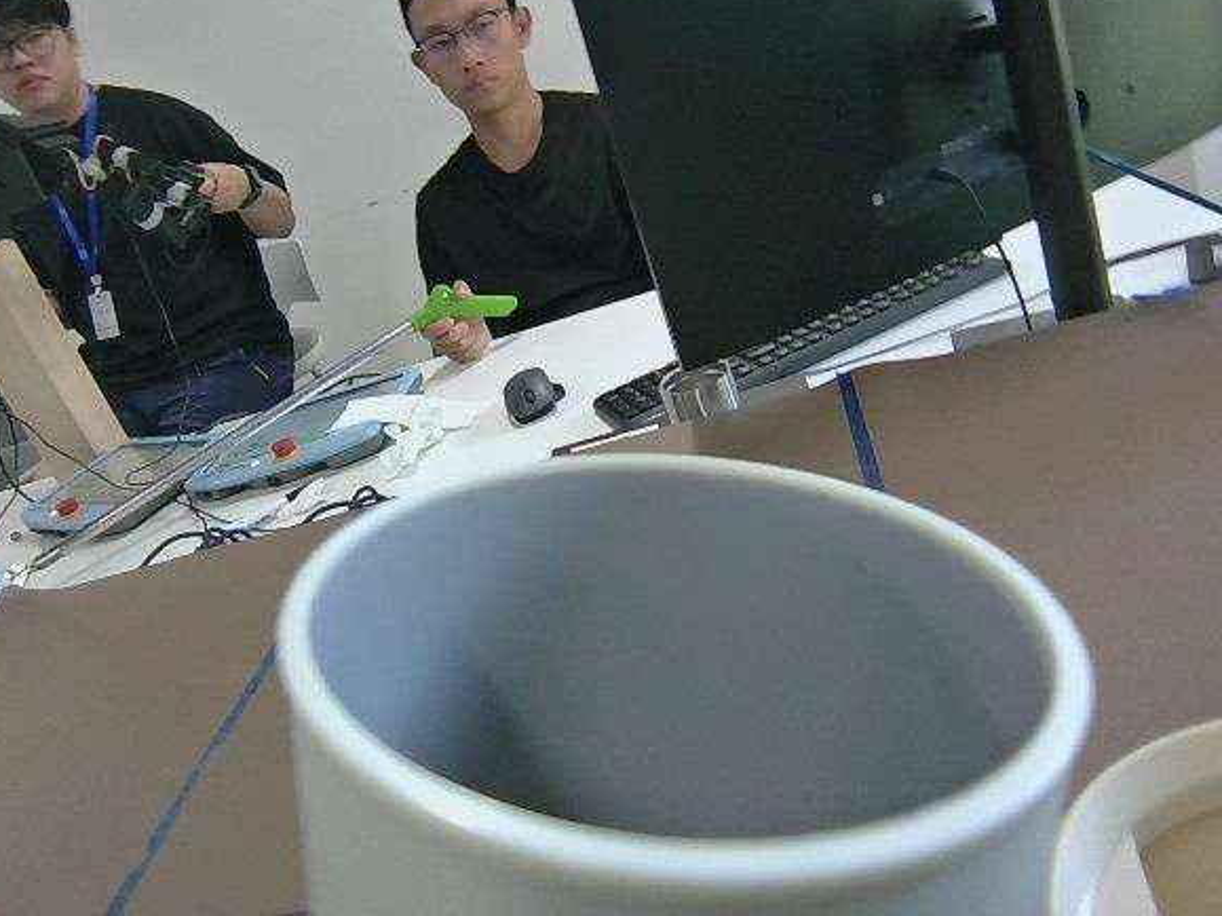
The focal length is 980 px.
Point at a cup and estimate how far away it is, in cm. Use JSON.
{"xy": [596, 684], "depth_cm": 14.6}
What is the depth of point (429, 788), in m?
0.09
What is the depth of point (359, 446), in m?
1.19
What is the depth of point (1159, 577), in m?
0.43
